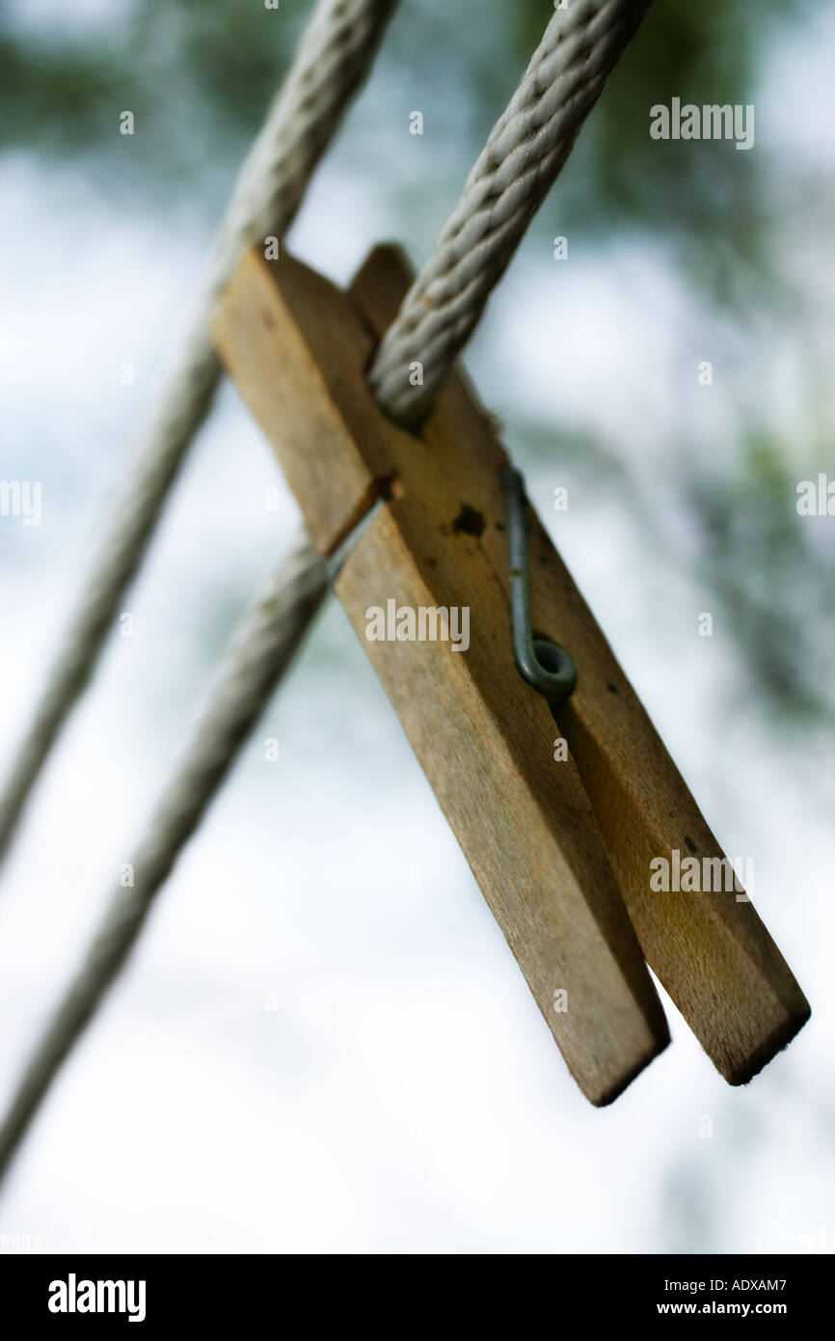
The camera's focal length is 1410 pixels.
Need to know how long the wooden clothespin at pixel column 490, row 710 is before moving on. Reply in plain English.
Looks like 0.080 metres.

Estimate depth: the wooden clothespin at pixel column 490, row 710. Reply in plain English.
I'd say 0.114 metres.

